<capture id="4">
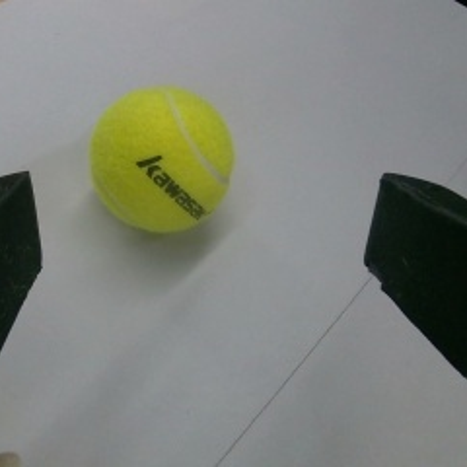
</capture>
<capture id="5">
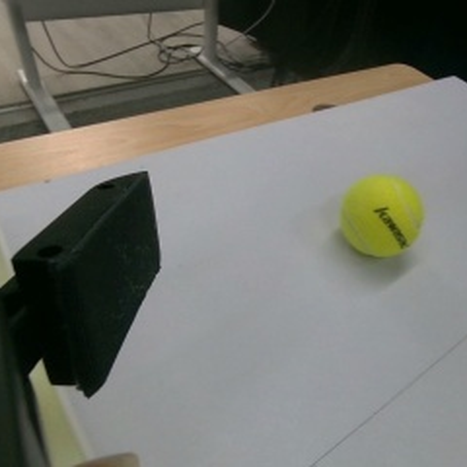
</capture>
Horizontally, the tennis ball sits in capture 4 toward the left.
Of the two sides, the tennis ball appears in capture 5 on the right.
